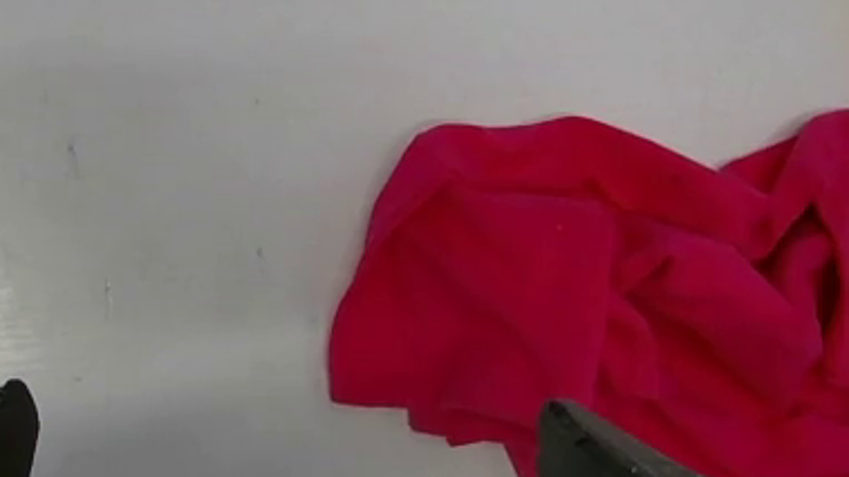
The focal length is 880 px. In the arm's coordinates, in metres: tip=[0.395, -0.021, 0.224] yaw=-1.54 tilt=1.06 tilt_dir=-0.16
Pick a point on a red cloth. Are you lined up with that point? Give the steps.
Red cloth: at (805, 316)
Where the gripper would land if lowered straight down: (134, 427)
Gap right in the picture ≈ 0.296 m
Gap up in the picture ≈ 0.054 m
Picture right, in the arm's axes = (cos(yaw), sin(yaw)) = (cos(-1.54), sin(-1.54)) = (0.031, -1.000)
Picture up, in the arm's axes = (-sin(yaw), cos(yaw)) = (1.000, 0.031)
Move = gap right × picture right + gap up × picture up = 0.296 × (0.031, -1.000) + 0.054 × (1.000, 0.031) = (0.063, -0.294) m
Goal = tip + move = (0.395, -0.021) + (0.063, -0.294) = (0.458, -0.315) m
Length of the move = √(0.063² + (-0.294)²) = 0.301 m
Lined up (within 0.02 m)? 0.301 ≥ 0.02, so no
